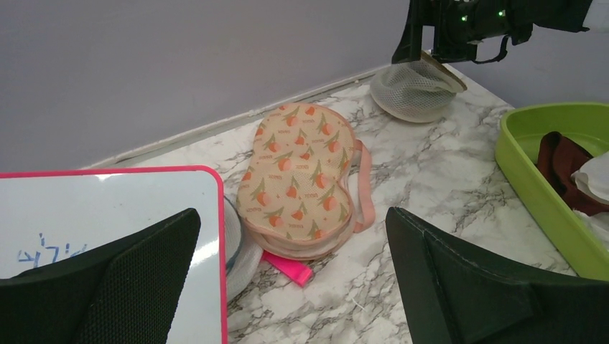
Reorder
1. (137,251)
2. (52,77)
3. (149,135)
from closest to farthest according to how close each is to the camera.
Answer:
(137,251) → (52,77) → (149,135)

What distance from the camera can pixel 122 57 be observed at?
1.512 feet

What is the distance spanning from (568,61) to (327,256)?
631 mm

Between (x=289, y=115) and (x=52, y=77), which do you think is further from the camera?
(x=289, y=115)

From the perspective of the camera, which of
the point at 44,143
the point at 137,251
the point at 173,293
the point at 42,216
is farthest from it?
the point at 44,143

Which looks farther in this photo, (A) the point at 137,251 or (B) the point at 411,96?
(B) the point at 411,96

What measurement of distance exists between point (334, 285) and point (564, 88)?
642 millimetres

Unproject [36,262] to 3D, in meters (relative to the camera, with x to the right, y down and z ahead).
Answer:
(-0.268, 0.086, 0.305)

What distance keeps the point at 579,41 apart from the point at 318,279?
2.211ft

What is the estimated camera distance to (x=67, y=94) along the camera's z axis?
17.97 inches

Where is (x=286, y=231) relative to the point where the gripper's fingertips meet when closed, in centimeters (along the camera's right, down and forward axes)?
(-2.1, 5.7, 27.4)

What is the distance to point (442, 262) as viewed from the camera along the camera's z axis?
9.1 centimetres

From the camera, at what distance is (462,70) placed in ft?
2.677

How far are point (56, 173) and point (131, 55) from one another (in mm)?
229

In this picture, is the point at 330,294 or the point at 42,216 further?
the point at 330,294

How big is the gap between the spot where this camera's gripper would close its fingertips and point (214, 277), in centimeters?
21.5

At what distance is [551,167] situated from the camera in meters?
0.504

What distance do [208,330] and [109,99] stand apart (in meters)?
0.398

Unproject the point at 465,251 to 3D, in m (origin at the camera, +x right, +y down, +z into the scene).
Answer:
(0.046, 0.022, 0.090)

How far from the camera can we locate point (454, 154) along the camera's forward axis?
0.599m

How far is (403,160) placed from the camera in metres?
0.584

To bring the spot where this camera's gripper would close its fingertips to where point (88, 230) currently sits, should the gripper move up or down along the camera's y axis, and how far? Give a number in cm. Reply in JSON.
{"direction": "down", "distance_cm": 3.7}

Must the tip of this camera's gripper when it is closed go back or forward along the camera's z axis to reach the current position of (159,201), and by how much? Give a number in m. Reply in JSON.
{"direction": "forward", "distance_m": 0.182}

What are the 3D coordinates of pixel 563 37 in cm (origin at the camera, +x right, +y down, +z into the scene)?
(51.1, -27.7, 61.5)

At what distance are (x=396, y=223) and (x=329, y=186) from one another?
0.380 metres

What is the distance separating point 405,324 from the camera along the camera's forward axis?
15.87 inches

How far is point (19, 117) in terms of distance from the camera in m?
0.444
